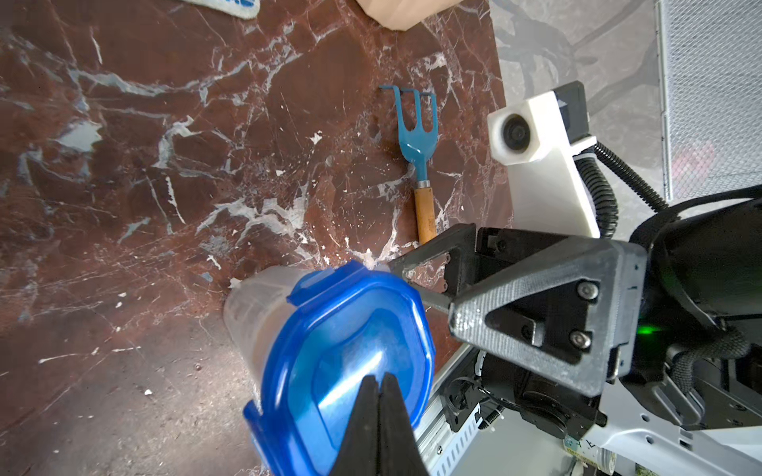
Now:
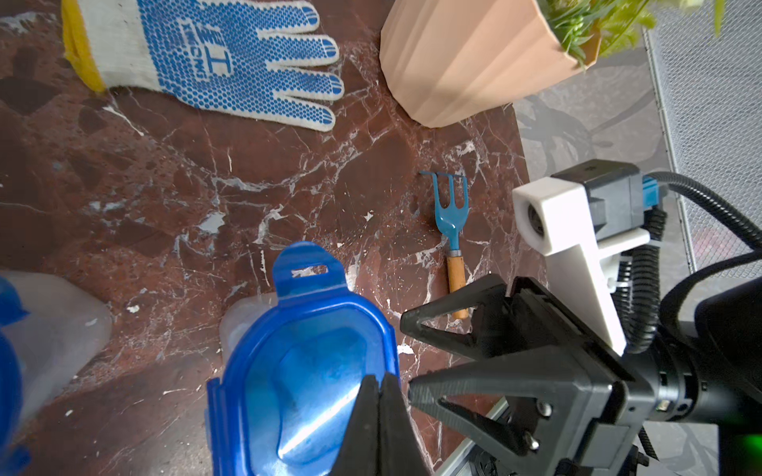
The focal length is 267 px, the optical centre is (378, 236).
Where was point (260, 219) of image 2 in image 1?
[159, 135]
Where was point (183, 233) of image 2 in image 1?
[31, 149]
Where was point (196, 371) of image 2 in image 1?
[87, 331]
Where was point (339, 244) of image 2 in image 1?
[279, 172]
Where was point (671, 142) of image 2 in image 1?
[664, 48]
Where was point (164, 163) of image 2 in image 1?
out of view
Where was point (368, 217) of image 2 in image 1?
[315, 139]
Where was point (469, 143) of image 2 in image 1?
[440, 56]
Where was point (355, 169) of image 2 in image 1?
[294, 76]
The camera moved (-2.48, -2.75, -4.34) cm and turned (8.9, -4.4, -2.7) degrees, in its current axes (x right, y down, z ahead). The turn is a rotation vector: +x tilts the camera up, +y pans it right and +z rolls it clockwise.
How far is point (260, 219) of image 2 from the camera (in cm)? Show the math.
In image 1: (159, 135)
Lens distortion: small
Without the rotation = (159, 135) rotated by (-8.9, 4.4, 2.7) degrees = (204, 176)
Parallax in x = 204 - 260 = -56 px
Pixels from centre = 204 - 378 = -174 px
Depth = (focal length · move right - pixels from centre · move ahead) / parallax = (267 · (-2.48) - (-174) · (-4.34)) / (-56) = (-662.16 - 755.16) / (-56) = -1417.32 / (-56) = 25.3 cm
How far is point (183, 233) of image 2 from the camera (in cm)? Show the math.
In image 1: (31, 149)
Lens distortion: small
Without the rotation = (31, 149) rotated by (-8.9, 4.4, 2.7) degrees = (96, 185)
Parallax in x = 96 - 183 = -87 px
Pixels from centre = 96 - 378 = -282 px
Depth = (focal length · move right - pixels from centre · move ahead) / parallax = (267 · (-2.48) - (-282) · (-4.34)) / (-87) = (-662.16 - 1223.88) / (-87) = -1886.04 / (-87) = 21.7 cm
